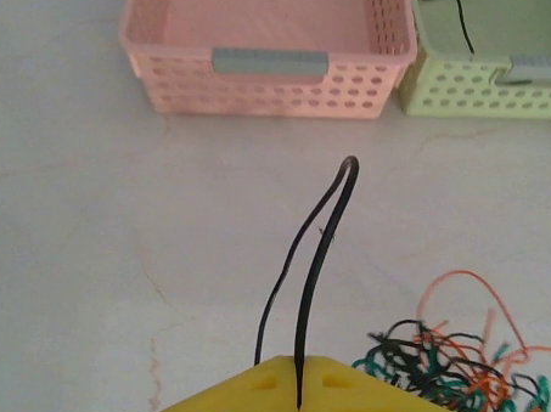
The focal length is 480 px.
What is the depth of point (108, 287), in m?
0.33
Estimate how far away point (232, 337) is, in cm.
31.9
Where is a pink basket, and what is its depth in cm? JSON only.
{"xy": [262, 13], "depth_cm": 45.4}
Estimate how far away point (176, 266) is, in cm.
33.8
